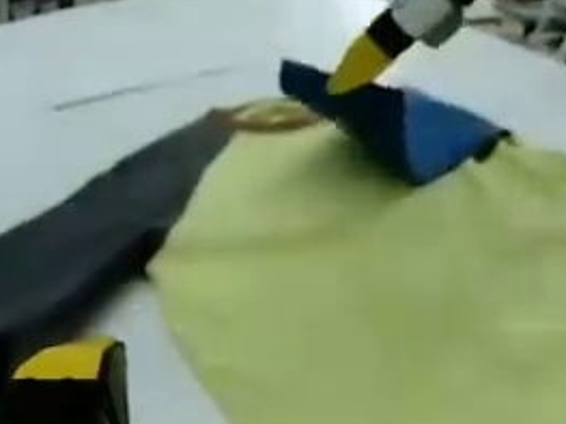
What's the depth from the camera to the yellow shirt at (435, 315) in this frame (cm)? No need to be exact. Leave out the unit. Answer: 23
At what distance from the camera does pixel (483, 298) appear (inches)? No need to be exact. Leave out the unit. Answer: 9
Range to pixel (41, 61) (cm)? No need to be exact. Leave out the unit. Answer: 60
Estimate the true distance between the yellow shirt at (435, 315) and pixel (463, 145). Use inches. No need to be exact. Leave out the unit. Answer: 8
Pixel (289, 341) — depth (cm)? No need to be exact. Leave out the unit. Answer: 23
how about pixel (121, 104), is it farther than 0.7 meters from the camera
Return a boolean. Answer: false
